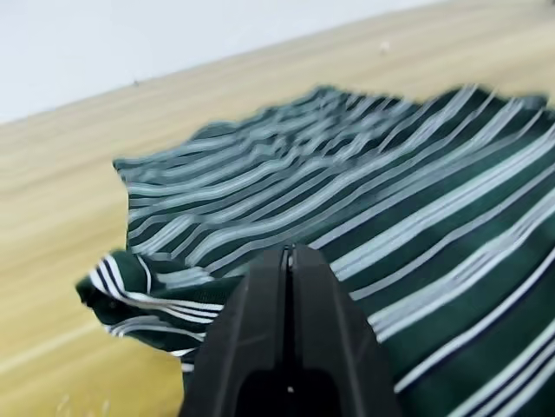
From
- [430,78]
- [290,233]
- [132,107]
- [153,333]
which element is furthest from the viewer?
[132,107]

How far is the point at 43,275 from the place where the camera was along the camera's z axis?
0.18 meters

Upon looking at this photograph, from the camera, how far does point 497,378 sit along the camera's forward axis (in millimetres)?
93

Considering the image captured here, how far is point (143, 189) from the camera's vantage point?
0.772 feet

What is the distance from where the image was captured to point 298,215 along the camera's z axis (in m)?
0.18

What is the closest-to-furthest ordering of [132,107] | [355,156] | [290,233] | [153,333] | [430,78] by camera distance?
[153,333] → [290,233] → [355,156] → [430,78] → [132,107]

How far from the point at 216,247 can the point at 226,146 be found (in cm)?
14.9

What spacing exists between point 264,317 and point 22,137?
57.1cm

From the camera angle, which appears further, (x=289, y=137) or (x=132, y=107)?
(x=132, y=107)

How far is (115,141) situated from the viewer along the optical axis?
341mm

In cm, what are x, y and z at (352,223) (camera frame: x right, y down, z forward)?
(4.3, -0.1, 15.7)

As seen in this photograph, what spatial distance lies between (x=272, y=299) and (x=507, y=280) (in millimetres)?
116

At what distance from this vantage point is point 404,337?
107mm

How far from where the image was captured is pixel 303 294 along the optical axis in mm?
68

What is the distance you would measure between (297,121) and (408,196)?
17.4cm

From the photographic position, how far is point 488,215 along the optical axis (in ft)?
0.48

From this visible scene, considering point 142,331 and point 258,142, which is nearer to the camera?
point 142,331

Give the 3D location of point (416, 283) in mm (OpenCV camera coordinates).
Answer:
(64, 27, 124)

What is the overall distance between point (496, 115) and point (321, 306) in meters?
0.25

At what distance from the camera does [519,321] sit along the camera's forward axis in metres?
0.10

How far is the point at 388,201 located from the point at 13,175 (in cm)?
42.4

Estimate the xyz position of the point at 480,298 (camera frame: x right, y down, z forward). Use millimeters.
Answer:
(87, 32, 114)

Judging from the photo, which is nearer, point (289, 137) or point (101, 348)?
point (101, 348)
